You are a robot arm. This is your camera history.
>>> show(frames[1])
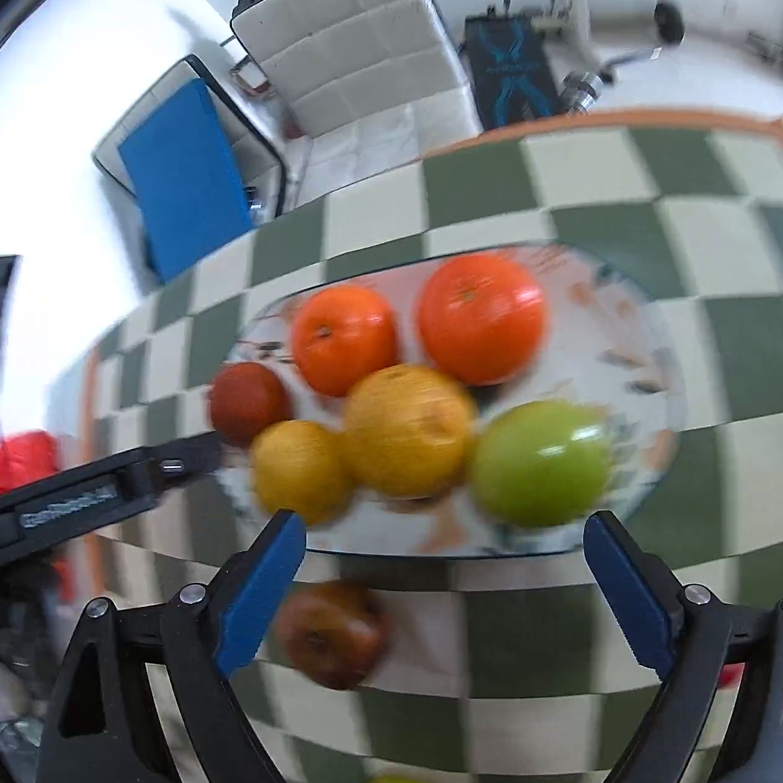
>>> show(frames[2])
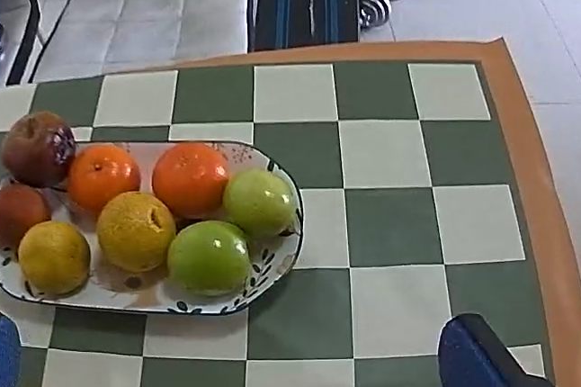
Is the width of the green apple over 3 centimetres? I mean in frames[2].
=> yes
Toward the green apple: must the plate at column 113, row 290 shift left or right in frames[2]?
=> right
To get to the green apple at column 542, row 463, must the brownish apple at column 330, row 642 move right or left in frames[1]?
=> right
